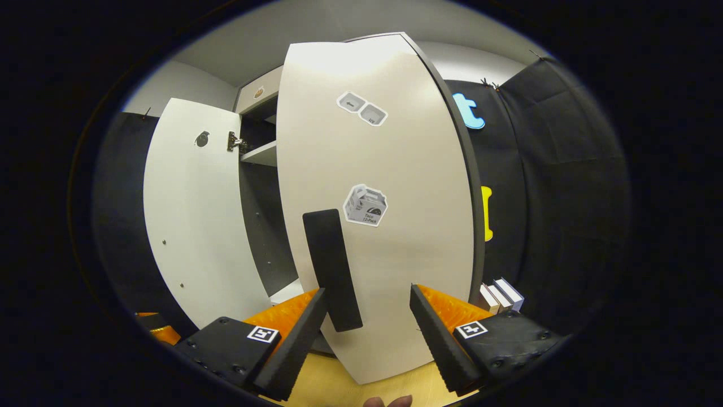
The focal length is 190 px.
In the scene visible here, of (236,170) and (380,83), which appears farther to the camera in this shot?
(236,170)

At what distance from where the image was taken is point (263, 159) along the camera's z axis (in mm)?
429

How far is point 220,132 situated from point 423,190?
474mm

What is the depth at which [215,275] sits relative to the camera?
0.874 ft

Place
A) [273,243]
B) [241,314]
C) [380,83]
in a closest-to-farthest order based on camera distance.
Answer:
[380,83] < [241,314] < [273,243]

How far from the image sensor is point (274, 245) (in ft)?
1.595

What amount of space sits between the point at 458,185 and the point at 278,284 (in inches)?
21.46

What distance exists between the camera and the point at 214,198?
303mm

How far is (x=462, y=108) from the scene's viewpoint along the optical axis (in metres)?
0.736

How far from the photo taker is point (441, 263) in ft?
0.792

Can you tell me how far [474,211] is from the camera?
0.741 feet

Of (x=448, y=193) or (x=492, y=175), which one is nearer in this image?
(x=448, y=193)

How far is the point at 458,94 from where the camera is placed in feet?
2.438

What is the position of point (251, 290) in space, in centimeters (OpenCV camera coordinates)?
(-28.4, 24.0, 35.3)

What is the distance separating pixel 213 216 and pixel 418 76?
1.676 feet

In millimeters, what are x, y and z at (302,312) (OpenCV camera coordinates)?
(-42, 83, 102)

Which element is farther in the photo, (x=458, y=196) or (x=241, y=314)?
(x=241, y=314)

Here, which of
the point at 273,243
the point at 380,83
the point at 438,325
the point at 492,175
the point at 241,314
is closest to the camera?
the point at 438,325

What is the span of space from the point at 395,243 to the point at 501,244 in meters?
0.869

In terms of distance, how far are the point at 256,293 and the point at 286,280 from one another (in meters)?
0.141

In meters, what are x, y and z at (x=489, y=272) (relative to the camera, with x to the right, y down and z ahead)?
(0.704, 0.404, 0.765)

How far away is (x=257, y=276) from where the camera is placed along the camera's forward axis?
38.8 cm

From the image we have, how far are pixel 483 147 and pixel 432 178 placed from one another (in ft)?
2.591
